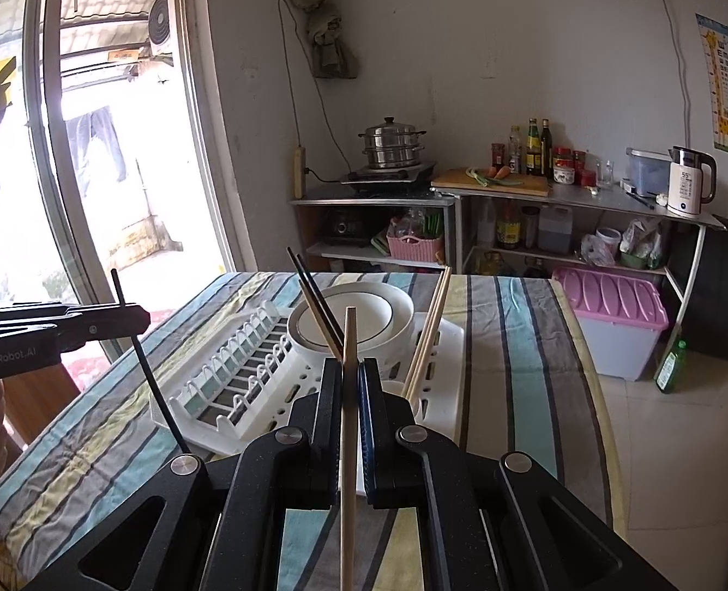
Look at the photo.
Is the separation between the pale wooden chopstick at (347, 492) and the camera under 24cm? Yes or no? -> Yes
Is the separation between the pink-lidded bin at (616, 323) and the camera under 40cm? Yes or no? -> No
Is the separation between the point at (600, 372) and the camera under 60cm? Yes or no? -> No
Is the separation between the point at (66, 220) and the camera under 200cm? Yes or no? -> Yes
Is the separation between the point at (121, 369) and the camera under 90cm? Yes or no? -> Yes
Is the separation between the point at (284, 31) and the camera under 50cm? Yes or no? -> No
